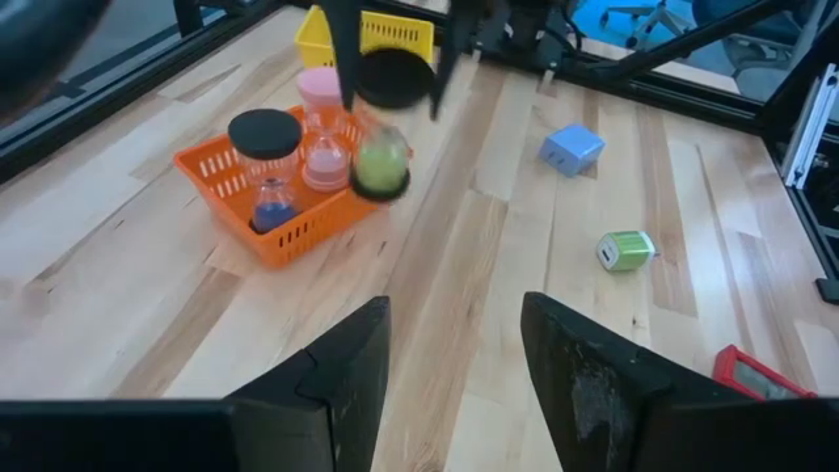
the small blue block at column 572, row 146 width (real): 6 centimetres.
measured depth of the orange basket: 33 centimetres.
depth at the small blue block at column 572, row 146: 45 centimetres.
